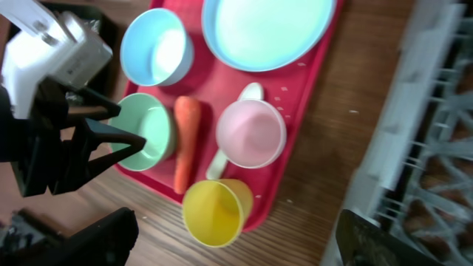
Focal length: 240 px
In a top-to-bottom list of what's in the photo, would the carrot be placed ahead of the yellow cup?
yes
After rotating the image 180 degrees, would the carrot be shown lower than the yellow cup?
yes
